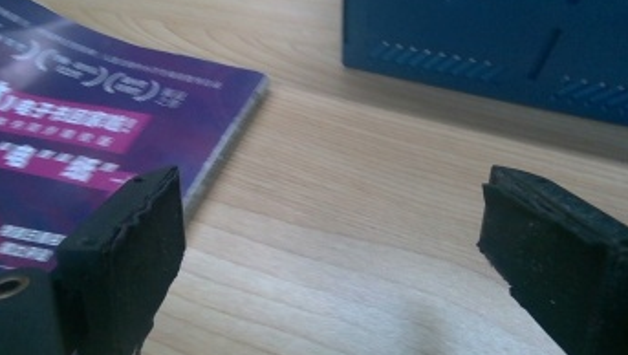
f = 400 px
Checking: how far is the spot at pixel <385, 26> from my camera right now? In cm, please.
About 17.8 centimeters.
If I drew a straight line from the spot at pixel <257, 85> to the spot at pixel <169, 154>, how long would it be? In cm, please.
Around 5.3 centimeters, point to point.
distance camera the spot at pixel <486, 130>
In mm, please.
That's 178 millimeters.
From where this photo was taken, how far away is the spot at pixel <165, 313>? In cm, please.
I'd say 14.0 centimeters.
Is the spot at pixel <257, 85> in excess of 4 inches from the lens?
Yes.
